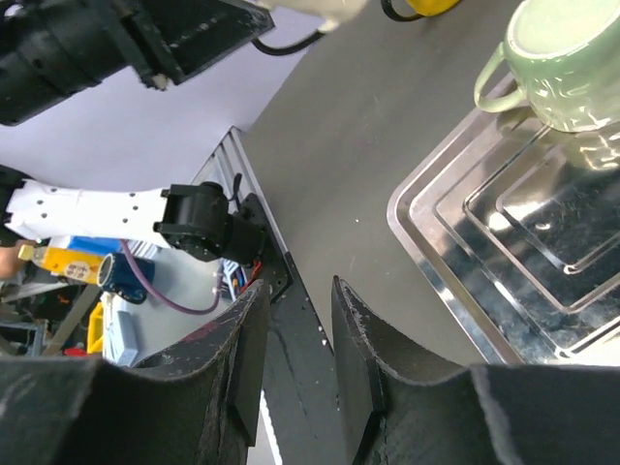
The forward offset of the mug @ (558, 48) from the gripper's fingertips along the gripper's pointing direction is 17.0 cm.
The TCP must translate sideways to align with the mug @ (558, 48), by 16.7 cm to the right.
